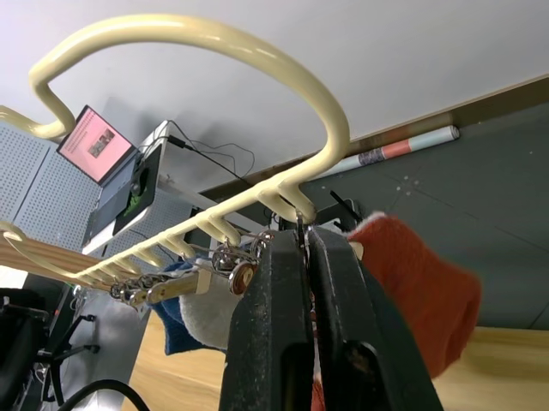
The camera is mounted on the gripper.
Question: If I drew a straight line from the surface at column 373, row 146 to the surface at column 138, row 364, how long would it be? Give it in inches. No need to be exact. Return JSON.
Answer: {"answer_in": 39}

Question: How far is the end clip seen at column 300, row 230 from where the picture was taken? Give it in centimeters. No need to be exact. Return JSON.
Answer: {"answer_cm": 10}

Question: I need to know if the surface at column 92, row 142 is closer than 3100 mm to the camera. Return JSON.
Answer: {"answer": true}

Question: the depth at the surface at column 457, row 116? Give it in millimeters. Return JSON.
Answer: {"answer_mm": 1021}

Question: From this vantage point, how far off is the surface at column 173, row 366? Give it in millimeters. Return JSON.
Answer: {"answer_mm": 551}

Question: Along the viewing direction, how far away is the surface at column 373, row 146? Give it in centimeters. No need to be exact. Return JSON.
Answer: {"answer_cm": 123}

